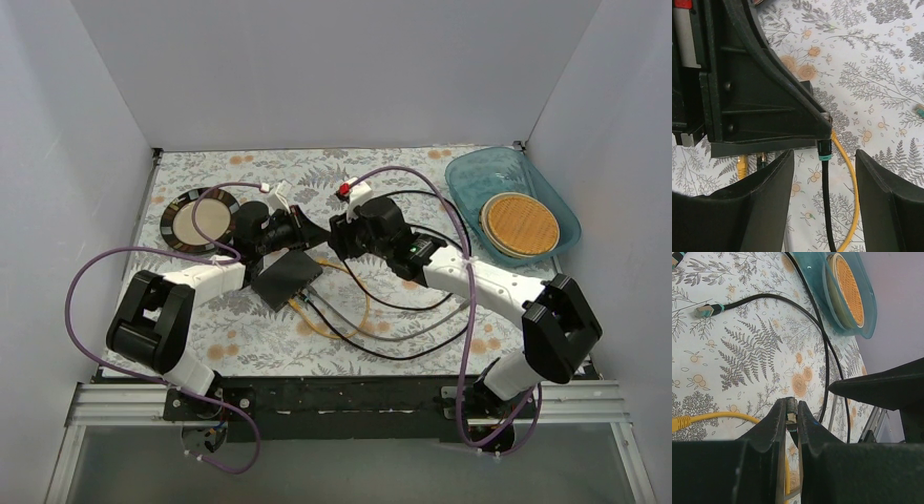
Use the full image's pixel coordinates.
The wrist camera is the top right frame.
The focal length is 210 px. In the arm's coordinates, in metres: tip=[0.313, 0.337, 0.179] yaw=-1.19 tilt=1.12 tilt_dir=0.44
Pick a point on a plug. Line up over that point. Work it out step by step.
Plug: at (824, 148)
Where the gripper would land: (829, 159)
Error right in the picture ~ -0.003 m
Error up in the picture ~ 0.009 m
Picture right, in the arm's axes = (cos(yaw), sin(yaw)) = (cos(-1.19), sin(-1.19)) = (0.372, -0.928)
Picture up, in the arm's axes = (-sin(yaw), cos(yaw)) = (0.928, 0.372)
Move = error right * picture right + error up * picture up = -0.003 * (0.372, -0.928) + 0.009 * (0.928, 0.372) = (0.007, 0.006) m
Goal = tip + move = (0.313, 0.337) + (0.007, 0.006) = (0.320, 0.343) m
Length of the move = sqrt(0.007**2 + 0.006**2) = 0.009 m
Lined up to begin with (within 0.02 m)? 0.009 < 0.02, so yes
